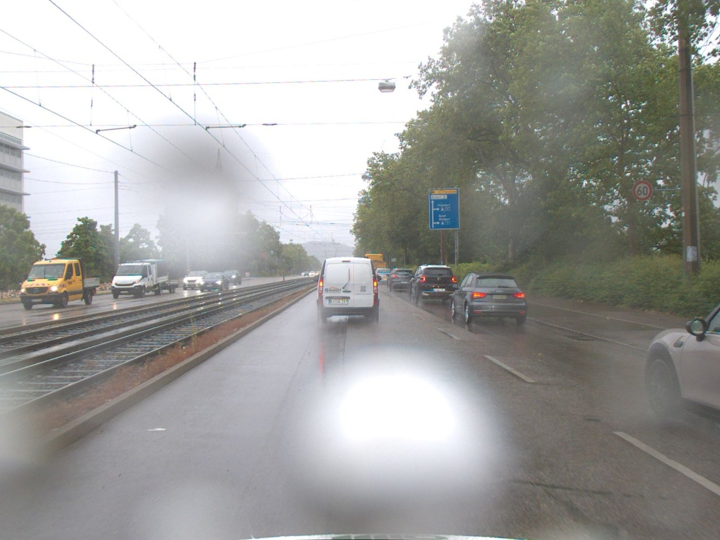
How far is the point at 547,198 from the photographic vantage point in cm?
3791

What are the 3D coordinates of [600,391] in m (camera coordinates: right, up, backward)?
(3.12, -1.50, -9.50)

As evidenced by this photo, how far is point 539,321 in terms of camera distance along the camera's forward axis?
19.8 metres

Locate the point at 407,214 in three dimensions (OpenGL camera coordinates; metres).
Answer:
(4.90, 5.41, -74.59)

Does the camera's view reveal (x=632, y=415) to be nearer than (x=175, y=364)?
Yes

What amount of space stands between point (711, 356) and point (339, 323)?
13021 mm

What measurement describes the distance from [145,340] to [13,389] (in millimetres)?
6637

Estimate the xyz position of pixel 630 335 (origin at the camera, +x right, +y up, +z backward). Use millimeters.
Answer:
(6056, -1409, -16372)

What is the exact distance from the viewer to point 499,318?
1974 cm

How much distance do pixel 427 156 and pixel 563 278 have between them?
1098 centimetres

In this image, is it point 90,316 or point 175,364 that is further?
point 90,316

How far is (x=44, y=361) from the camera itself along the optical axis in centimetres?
1394

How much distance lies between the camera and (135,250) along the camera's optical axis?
261 ft

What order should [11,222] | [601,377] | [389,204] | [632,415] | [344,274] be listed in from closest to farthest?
[632,415]
[601,377]
[344,274]
[11,222]
[389,204]

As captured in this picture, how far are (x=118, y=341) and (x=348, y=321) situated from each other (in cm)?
586

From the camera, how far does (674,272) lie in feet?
75.4

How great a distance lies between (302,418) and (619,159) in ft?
80.2

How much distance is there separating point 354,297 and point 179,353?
660 cm

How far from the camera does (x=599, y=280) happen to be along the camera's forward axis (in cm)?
2803

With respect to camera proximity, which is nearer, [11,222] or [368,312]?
[368,312]

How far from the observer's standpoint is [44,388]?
36.9ft

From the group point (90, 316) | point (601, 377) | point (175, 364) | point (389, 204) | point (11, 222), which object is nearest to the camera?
point (601, 377)

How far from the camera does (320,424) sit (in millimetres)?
7233
